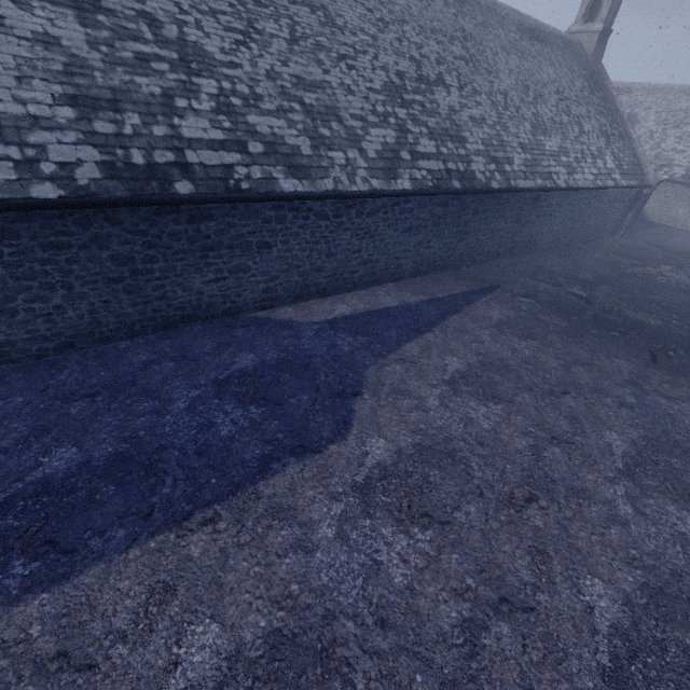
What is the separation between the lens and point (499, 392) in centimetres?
736

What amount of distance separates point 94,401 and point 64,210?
3.18 m

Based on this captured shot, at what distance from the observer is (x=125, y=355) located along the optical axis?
6.92 meters

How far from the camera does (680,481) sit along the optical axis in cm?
598

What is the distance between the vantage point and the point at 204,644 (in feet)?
11.5

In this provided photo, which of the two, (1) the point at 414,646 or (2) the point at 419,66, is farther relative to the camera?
(2) the point at 419,66

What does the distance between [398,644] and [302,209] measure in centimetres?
789

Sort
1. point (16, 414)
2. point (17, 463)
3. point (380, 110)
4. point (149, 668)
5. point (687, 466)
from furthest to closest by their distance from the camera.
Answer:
1. point (380, 110)
2. point (687, 466)
3. point (16, 414)
4. point (17, 463)
5. point (149, 668)

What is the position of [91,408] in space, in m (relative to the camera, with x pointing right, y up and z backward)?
(-4.23, -1.05, -5.75)

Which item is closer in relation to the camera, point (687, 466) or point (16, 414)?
point (16, 414)

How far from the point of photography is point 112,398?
19.6ft

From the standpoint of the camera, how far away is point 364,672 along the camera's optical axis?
348 centimetres

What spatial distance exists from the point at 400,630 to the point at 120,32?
34.9ft

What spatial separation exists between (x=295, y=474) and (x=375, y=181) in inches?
289

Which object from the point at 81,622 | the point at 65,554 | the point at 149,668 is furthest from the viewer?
the point at 65,554

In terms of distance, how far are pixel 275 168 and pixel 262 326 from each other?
351 centimetres

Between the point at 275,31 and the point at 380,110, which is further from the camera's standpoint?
the point at 380,110

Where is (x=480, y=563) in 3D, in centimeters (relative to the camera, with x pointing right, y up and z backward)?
(175, -283, -447)

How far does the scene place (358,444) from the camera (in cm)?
579

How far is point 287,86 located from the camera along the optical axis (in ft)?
27.2

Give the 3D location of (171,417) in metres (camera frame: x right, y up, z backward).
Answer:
(-2.90, -1.22, -5.79)

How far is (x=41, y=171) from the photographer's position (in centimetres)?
534

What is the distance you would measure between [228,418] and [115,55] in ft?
22.9
